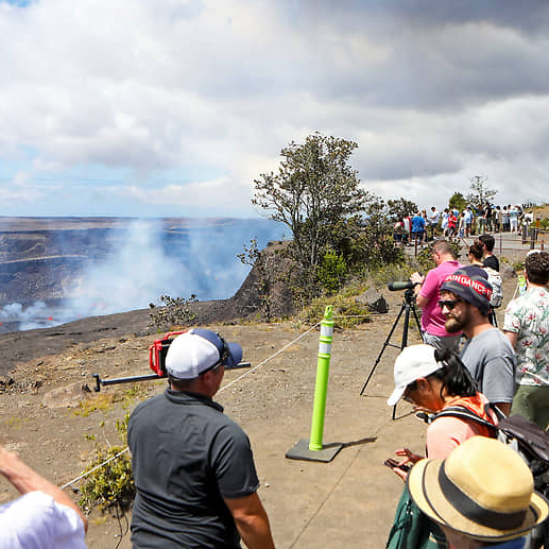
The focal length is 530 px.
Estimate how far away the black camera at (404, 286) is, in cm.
559.8
